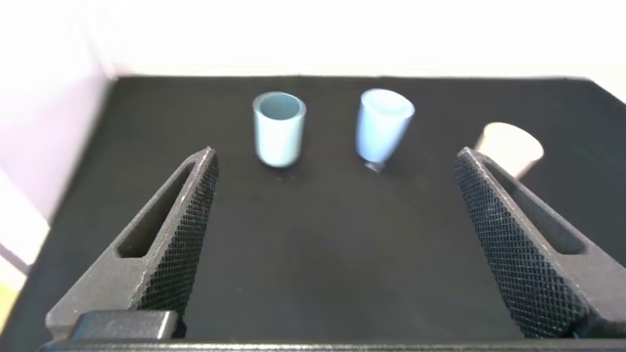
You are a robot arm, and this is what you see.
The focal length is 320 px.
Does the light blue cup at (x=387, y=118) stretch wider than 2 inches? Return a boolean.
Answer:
true
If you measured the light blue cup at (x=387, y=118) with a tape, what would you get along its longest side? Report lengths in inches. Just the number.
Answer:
4.6
